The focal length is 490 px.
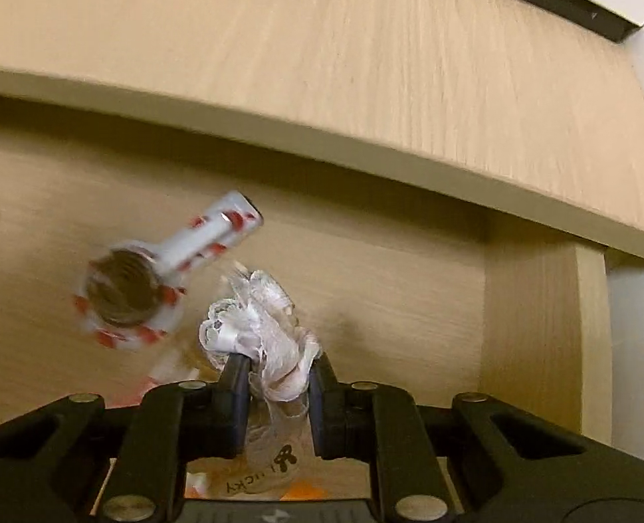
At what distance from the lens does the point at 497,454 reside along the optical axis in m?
0.070

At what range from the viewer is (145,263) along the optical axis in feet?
0.799

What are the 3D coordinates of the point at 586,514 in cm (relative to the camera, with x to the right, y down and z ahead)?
(3.6, 3.3, 5.3)

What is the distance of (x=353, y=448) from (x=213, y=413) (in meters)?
0.028

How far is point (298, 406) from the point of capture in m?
0.125

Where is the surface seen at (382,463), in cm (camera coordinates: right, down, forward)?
(0.9, 3.0, 7.0)

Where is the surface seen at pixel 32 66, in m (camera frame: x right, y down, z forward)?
(-0.101, -0.070, 0.143)

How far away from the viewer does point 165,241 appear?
251mm

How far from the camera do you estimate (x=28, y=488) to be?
53mm

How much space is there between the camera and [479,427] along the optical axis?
0.080 m

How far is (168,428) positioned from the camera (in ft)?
0.253

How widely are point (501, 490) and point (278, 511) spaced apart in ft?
0.100

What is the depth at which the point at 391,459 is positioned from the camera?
7.1 cm

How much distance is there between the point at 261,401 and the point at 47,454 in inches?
2.55

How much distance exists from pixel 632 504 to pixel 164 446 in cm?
7.1

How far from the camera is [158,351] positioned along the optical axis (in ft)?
0.746

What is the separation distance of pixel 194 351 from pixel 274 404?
0.119 metres

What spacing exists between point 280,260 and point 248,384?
0.508 feet
